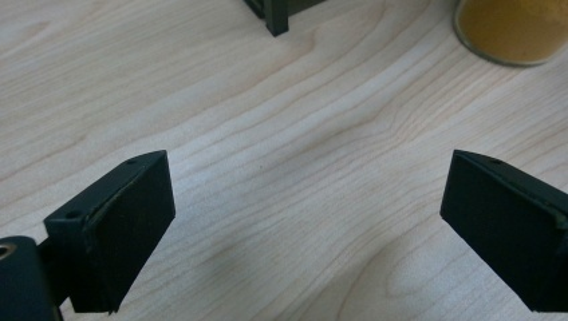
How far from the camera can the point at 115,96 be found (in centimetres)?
14.5

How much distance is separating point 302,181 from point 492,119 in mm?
98

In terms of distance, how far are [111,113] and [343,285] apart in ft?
0.430

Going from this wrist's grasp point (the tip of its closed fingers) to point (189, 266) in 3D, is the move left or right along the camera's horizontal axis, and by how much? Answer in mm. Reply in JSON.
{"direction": "left", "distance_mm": 46}

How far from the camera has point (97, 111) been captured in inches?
5.56

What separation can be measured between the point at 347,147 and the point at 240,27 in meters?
0.101

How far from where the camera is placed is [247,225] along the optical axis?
117mm

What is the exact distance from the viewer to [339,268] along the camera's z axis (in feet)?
0.360

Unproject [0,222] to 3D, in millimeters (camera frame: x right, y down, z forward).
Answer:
(-115, 25, 118)

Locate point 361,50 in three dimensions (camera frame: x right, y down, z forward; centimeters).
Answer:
(4.3, -6.3, 16.4)

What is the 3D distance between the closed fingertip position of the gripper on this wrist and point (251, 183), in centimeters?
2.6

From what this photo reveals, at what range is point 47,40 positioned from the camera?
0.542 feet

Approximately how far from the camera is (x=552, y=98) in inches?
5.64

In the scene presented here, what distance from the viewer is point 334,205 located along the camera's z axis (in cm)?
12.0

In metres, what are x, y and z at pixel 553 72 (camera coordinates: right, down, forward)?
(0.140, -0.046, 0.150)

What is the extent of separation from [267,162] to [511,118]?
4.71 inches

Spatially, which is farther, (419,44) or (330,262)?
(419,44)

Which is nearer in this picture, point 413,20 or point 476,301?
point 476,301

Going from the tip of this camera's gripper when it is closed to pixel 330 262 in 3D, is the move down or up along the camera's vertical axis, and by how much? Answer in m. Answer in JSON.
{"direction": "down", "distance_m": 0.031}

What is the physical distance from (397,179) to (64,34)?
19.8 cm

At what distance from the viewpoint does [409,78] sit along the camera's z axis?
15.2 cm

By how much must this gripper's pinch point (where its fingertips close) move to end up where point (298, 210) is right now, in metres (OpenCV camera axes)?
(-0.004, 0.013, 0.006)

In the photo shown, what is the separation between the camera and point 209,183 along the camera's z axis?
12.4cm

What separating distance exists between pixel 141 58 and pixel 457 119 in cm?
16.7

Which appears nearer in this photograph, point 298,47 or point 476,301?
point 476,301
